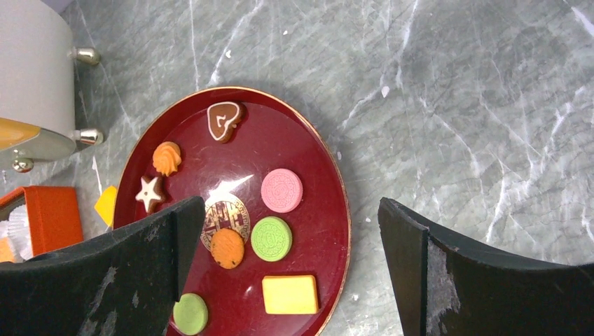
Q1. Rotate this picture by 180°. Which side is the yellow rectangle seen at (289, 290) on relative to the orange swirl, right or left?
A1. Left.

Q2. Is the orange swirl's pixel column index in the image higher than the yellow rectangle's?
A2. No.

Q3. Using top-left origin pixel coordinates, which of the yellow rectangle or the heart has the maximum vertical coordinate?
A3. The yellow rectangle.

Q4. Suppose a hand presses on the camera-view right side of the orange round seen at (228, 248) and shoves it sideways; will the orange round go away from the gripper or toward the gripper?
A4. Away from the gripper.

